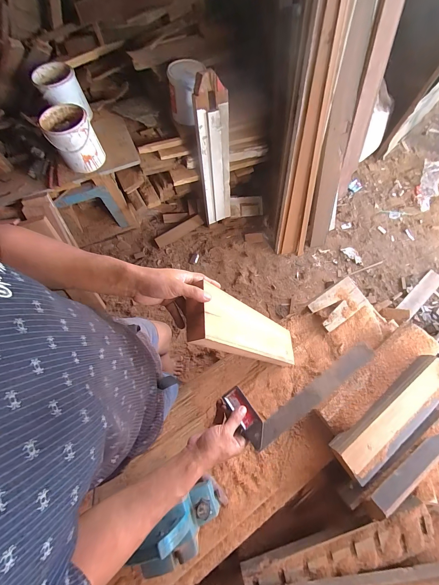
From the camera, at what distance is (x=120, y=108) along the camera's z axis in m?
1.333

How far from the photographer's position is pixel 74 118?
1063 millimetres

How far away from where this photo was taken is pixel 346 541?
69.0cm

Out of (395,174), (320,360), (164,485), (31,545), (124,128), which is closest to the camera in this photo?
(31,545)

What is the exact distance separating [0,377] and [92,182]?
1.292 meters

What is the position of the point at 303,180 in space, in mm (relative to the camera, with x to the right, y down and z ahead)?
(462, -623, 1434)

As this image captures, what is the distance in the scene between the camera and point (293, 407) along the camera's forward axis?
49.4 centimetres

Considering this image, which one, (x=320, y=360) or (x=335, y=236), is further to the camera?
(x=335, y=236)

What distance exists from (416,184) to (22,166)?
96.77 inches

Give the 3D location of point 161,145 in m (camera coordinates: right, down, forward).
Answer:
(-0.295, -0.747, 1.316)

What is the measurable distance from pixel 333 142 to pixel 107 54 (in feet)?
4.127

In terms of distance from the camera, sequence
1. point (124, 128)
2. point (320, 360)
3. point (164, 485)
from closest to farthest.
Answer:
point (164, 485)
point (320, 360)
point (124, 128)

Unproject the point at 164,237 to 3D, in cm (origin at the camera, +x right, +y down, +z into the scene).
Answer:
(-35.2, -34.8, 165.3)

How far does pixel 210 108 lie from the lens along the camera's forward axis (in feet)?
3.593

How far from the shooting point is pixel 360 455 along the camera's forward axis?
0.682 m

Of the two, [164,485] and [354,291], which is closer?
[164,485]

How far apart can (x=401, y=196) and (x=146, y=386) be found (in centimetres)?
219.3

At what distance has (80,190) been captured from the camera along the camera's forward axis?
129.4cm

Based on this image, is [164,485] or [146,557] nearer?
[164,485]

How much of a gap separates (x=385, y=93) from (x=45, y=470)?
2.229 m

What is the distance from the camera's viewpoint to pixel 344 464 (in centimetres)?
68.1

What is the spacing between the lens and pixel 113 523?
1.300 feet

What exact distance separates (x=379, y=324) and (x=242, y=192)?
1.170 metres
